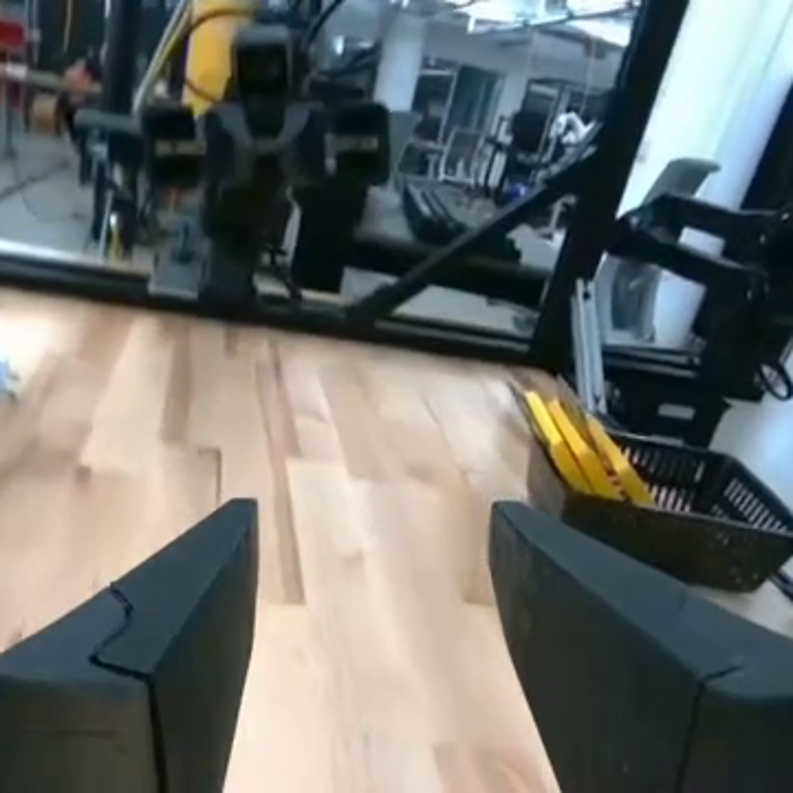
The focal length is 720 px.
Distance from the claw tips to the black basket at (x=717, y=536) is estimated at 0.326 metres.
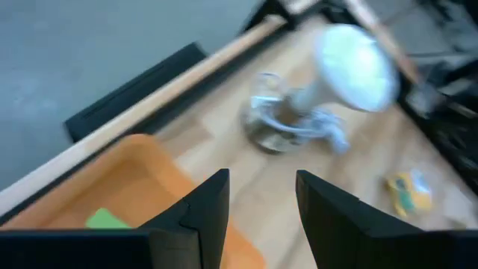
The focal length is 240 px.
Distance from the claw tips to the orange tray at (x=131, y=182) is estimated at 0.210 metres.
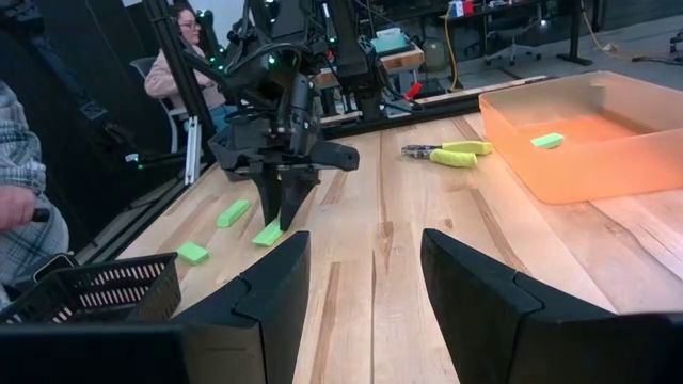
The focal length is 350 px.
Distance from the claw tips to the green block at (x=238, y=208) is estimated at 0.447 metres.
